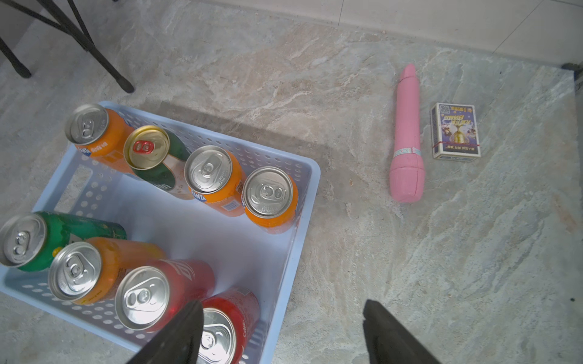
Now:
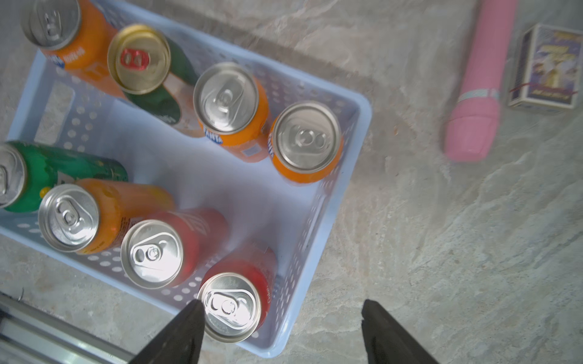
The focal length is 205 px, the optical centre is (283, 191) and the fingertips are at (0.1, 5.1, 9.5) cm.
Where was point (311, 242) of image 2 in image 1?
[283, 279]
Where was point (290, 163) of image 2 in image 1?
[258, 211]
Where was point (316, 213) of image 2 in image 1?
[288, 254]
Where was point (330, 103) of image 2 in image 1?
[291, 166]
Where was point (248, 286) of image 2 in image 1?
[225, 321]
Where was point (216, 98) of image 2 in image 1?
[201, 168]
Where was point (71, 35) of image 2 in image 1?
[100, 135]
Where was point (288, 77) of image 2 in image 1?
[257, 150]
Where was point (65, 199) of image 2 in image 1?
[74, 254]
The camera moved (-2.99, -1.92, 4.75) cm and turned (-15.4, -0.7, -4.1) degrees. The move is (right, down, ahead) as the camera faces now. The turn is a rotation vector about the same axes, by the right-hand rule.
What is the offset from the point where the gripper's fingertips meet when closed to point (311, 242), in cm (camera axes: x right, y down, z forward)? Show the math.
In image 1: (283, 279)
Lens distortion: small
Without the rotation = (283, 279) rotated by (15.4, 0.7, 4.1) degrees = (281, 219)
Parallax in x = 281 - 311 = -30 px
Pixels from centre = 281 - 283 = -2 px
Depth = (focal length * move right - pixels from centre * move ahead) / parallax = (205 * (-2.99) - (-2) * 4.75) / (-30) = (-612.95 - (-9.5)) / (-30) = -603.45 / (-30) = 20.1 cm
Right of the camera ~ 2.8 cm
Down from the camera ~ 4.6 cm
From the fingertips = (right, down, depth) - fingertips = (2.8, 4.6, 20.1) - (0.1, 5.1, 9.5) = (2.7, -0.5, 10.6) cm
If I closed now, would that point be between the fingertips? no
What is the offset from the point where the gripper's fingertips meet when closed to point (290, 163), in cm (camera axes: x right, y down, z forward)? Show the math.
In image 1: (258, 211)
Lens distortion: small
Without the rotation = (258, 211) rotated by (15.4, 0.7, 4.1) degrees = (261, 154)
Parallax in x = 261 - 290 = -29 px
Pixels from centre = 261 - 283 = -22 px
Depth = (focal length * move right - pixels from centre * move ahead) / parallax = (205 * (-2.99) - (-22) * 4.75) / (-29) = (-612.95 - (-104.5)) / (-29) = -508.45 / (-29) = 17.5 cm
Right of the camera = (x - centre x) * depth / focal length = (290 - 283) * 17.5 / 205 = 0.6 cm
Down from the camera = (y - centre y) * depth / focal length = (163 - 191) * 17.5 / 205 = -2.4 cm
From the fingertips = (right, down, depth) - fingertips = (0.6, -2.4, 17.5) - (0.1, 5.1, 9.5) = (0.5, -7.5, 8.0) cm
If I closed now, would that point be between the fingertips? no
